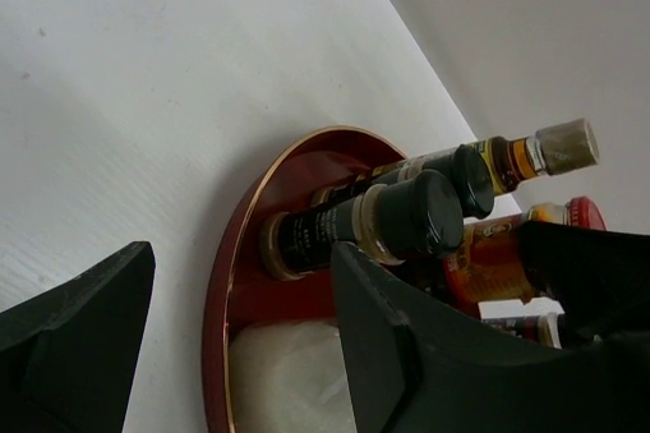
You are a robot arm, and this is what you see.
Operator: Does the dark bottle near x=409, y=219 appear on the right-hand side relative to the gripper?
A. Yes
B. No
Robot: A.
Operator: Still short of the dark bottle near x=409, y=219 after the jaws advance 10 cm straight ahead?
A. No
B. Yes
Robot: A.
